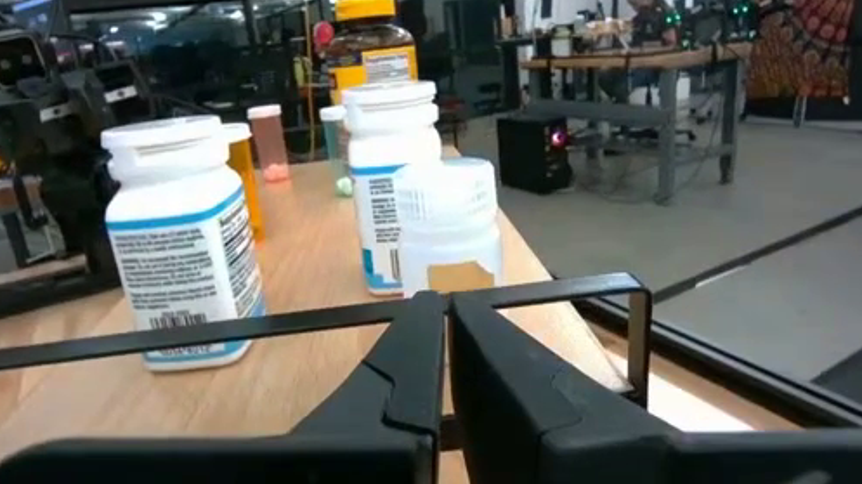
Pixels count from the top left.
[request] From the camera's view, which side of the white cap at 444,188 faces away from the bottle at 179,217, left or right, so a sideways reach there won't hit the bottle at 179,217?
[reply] Right.
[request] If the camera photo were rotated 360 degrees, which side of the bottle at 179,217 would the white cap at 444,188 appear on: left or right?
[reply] Right.
